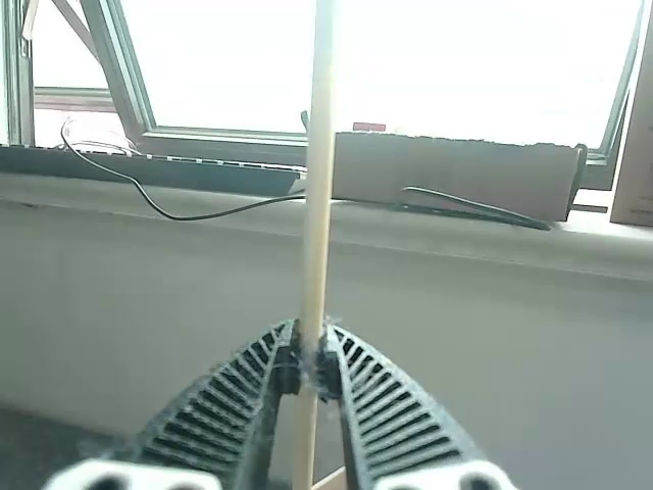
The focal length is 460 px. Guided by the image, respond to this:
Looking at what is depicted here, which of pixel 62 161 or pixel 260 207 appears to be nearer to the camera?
pixel 260 207

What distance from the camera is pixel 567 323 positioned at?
0.35 m

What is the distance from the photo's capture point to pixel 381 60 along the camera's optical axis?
25.85 inches

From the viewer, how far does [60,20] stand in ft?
3.03

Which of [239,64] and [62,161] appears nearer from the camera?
[62,161]

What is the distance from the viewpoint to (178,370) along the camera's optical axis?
1.566 ft

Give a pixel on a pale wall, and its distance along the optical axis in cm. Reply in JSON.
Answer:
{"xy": [152, 287], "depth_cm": 47.3}

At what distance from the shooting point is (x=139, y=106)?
0.80 m

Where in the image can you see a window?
(409, 61)

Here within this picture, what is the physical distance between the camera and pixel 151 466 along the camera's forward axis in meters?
0.07

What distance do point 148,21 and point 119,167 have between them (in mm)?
436

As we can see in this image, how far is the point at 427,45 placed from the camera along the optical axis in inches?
24.69

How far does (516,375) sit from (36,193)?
487 mm

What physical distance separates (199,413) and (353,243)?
0.31 m

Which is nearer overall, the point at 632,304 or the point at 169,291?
the point at 632,304

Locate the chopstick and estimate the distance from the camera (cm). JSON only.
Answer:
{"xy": [319, 153], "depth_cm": 10.7}

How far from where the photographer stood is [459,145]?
12.36 inches

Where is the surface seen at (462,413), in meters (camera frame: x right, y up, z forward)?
(0.105, -0.142, 0.389)

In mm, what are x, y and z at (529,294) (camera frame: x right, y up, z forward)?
(148, -38, 358)

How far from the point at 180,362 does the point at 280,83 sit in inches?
17.98
